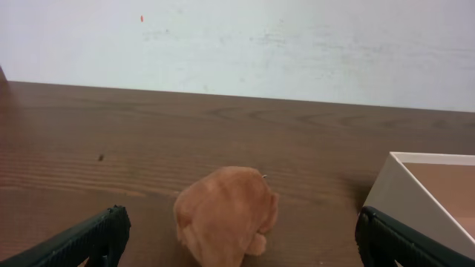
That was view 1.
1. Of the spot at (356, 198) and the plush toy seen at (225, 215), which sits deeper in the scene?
The spot at (356, 198).
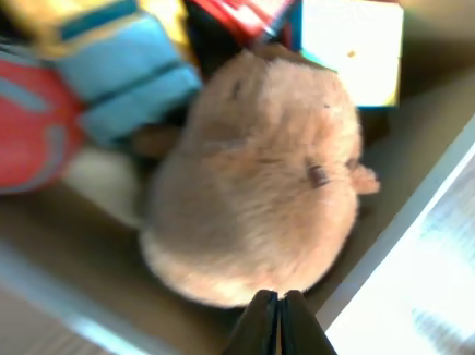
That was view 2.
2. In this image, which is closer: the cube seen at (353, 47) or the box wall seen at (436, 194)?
The box wall.
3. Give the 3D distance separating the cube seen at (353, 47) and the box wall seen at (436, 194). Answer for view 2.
~84 mm.
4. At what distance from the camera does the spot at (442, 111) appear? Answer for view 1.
~623 mm.
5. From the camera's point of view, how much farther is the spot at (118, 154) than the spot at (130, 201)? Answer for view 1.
~76 mm.
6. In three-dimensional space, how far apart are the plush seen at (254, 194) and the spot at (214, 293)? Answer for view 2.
~44 mm.
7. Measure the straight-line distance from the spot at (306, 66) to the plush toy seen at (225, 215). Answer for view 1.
~448 mm.
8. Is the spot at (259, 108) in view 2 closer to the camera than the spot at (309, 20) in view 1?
Yes.
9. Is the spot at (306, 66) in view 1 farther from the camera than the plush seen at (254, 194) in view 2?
Yes.
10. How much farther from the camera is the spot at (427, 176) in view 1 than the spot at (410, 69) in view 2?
69 mm.
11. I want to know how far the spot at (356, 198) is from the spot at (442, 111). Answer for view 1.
~487 mm.
